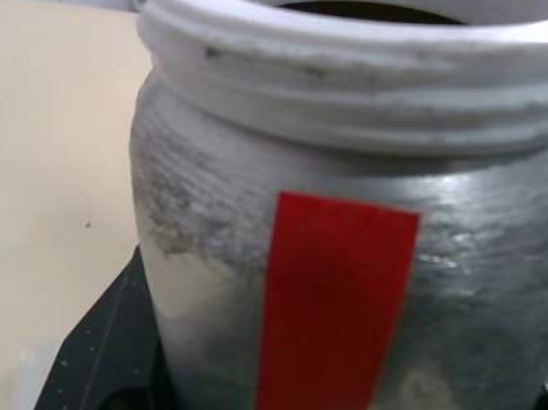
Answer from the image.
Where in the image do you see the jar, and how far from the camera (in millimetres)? (381,278), 54 mm
